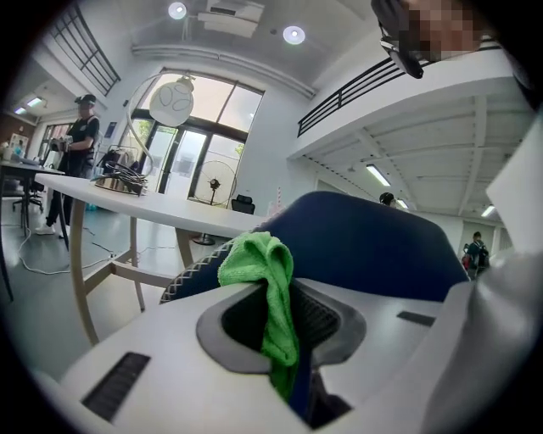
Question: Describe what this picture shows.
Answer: A gripper holds a green cloth in a bright, high-ceilinged room with a dark blue chair back or similar rounded object, white tables, tall windows and a few people in the background.

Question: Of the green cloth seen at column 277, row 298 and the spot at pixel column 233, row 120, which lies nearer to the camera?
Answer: the green cloth seen at column 277, row 298

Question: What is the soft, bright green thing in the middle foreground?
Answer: A cloth

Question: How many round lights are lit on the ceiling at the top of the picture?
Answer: Two

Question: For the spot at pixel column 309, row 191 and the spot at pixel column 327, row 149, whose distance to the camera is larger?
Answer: the spot at pixel column 309, row 191

